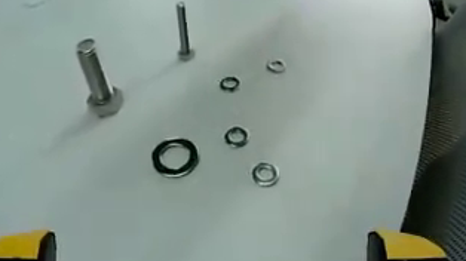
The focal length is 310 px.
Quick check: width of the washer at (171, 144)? 4 cm
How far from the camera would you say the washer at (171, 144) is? 24 cm
